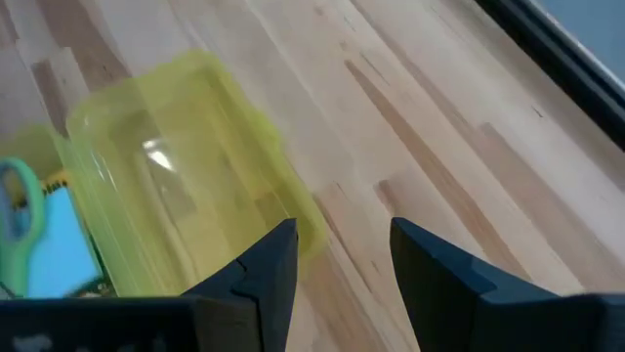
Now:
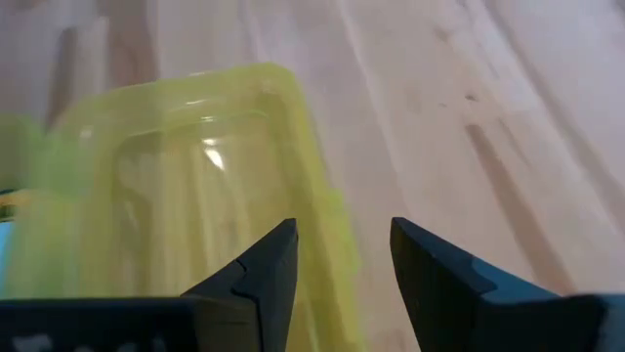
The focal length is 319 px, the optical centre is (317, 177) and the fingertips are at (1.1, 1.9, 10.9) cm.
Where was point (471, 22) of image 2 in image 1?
[334, 0]
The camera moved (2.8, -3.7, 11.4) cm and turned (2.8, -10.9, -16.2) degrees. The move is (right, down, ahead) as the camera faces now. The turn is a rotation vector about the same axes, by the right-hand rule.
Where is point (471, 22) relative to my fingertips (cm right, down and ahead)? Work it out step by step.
In image 1: (334, 0)
Lens distortion: small, but the shift is too small to rely on once the turn is undone
Estimated depth ≈ 20.2 cm
Right of the camera ≈ 9.9 cm
Down from the camera ≈ -9.9 cm
From the fingertips = (right, down, depth) − fingertips = (9.9, -9.9, 20.2) − (1.1, 1.9, 10.9) = (8.8, -11.8, 9.3) cm
Between the fingers? no
